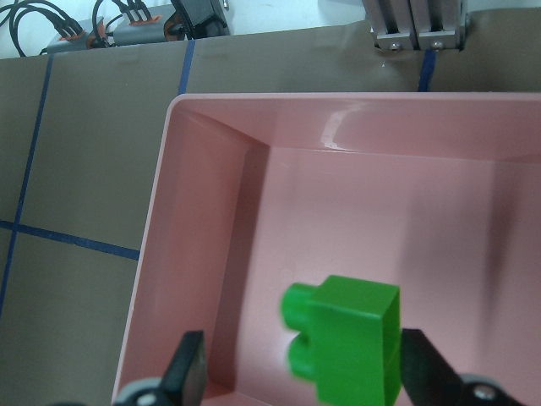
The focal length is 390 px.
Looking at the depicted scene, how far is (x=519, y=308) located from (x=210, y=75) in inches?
13.35

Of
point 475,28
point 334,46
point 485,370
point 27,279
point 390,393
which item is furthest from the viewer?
point 27,279

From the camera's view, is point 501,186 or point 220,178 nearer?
point 501,186

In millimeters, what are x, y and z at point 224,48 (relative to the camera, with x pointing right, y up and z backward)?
(-49, 159, -406)

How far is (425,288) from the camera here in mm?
289

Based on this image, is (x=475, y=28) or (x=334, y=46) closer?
(x=475, y=28)

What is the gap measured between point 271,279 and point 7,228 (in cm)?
40.1

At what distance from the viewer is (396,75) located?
0.323m

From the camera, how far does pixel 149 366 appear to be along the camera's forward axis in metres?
0.293

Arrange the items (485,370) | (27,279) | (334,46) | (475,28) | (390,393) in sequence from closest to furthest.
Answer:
(390,393) < (485,370) < (475,28) < (334,46) < (27,279)

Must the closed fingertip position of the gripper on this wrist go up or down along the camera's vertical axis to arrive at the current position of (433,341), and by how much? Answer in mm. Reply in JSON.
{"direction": "down", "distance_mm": 42}

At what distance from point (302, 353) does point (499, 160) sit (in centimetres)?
20.3

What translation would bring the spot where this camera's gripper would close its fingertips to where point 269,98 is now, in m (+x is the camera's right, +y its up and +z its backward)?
(-0.014, 0.124, -0.088)

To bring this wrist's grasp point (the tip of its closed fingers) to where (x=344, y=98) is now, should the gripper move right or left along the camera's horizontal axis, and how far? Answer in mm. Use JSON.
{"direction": "right", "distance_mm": 30}

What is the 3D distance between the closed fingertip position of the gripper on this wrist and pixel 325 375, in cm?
1.8

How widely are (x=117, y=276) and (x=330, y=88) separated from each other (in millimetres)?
297

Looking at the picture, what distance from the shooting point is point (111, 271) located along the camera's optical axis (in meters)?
0.435

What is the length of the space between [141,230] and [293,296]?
279mm

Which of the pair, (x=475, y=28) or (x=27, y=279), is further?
(x=27, y=279)

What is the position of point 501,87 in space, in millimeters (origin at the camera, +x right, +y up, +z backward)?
(168, 85, -288)

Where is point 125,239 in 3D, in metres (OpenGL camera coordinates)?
(-0.161, -0.040, -0.431)

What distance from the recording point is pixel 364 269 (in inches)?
12.21

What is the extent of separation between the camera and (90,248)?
0.453 meters

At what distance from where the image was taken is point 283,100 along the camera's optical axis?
24.6 cm

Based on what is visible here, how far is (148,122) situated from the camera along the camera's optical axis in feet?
1.440

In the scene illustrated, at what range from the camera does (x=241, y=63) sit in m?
0.393

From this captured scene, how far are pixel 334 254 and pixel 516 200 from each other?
13.6 cm
